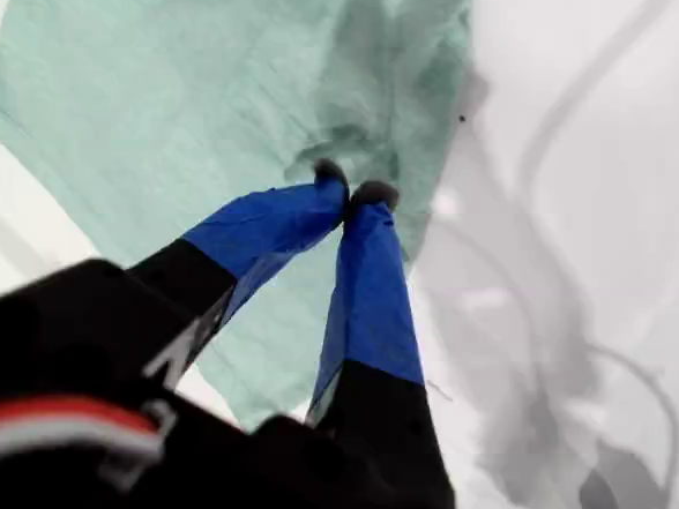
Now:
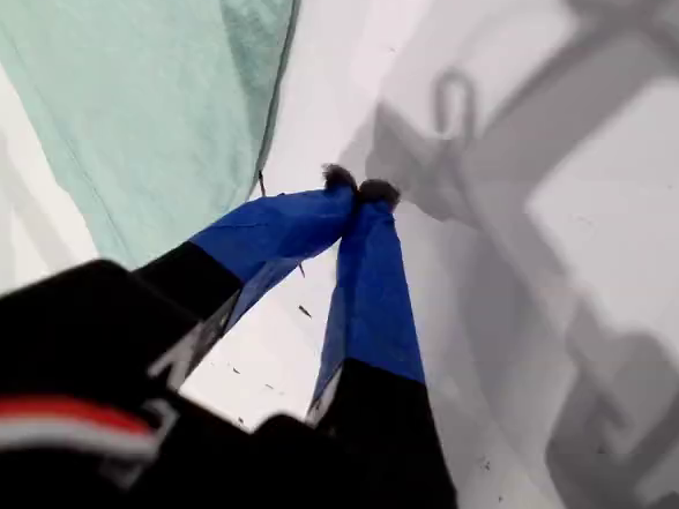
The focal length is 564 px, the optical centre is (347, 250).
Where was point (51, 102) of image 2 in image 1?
[141, 231]
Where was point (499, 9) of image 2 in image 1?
[555, 254]
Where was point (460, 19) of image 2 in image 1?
[531, 253]
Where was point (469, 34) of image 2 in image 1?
[536, 261]
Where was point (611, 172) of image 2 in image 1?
[611, 332]
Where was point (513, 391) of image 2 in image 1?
[548, 432]
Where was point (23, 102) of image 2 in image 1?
[97, 224]
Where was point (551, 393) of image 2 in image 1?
[571, 432]
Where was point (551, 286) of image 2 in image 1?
[575, 381]
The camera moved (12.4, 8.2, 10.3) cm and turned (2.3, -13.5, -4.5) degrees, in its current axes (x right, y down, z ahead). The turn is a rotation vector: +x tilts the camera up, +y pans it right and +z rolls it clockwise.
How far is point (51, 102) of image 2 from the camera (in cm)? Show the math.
Match in image 1: (141, 231)
Lens distortion: small
Corrected for the turn = (141, 231) rotated by (-2.3, 13.5, 4.5) degrees = (283, 244)
Shift in x = 283 - 51 = 232 px
Pixels from centre = 283 - 347 = -64 px
Depth = (focal length × move right - pixels from centre × move ahead) / shift = (564 × 12.4 - (-64) × 10.3) / 232 = (6993.6 - (-659.2)) / 232 = 7652.8 / 232 = 33.0 cm
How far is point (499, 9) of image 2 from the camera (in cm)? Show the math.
Match in image 1: (555, 254)
Lens distortion: small
Corrected for the turn = (555, 254) rotated by (-2.3, 13.5, 4.5) degrees = (722, 303)
Shift in y = 303 - 9 = 294 px
Pixels from centre = 303 - 250 = 53 px
Depth = (focal length × move down - pixels from centre × move ahead) / shift = (564 × 8.2 - 53 × 10.3) / 294 = (4624.8 - 545.9) / 294 = 4078.9 / 294 = 13.9 cm
